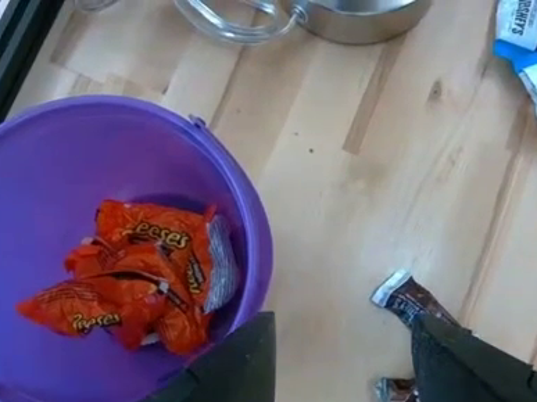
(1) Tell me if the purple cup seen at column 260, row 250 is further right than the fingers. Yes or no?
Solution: no
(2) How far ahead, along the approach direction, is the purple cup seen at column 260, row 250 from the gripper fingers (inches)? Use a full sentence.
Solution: The forward offset of the purple cup seen at column 260, row 250 from the gripper's fingertips along the tool axis is 3.6 inches.
